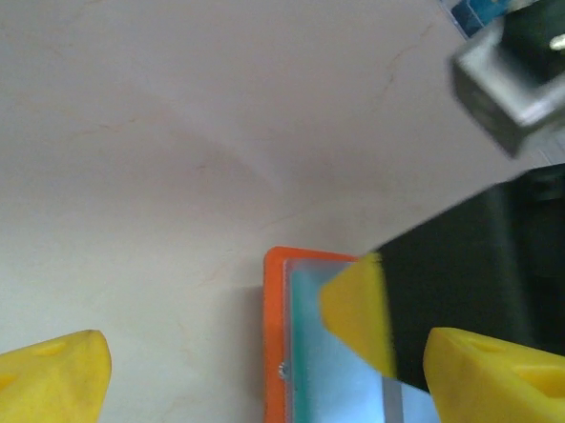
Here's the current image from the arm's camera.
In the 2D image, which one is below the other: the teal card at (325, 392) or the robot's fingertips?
The teal card at (325, 392) appears below the robot's fingertips in the 2D image.
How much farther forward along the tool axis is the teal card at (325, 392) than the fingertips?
Still 3.1 centimetres.
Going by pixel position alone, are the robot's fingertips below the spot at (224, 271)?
Yes.
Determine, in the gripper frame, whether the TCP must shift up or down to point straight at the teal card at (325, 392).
It's down.
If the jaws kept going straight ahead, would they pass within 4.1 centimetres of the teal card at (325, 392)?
no
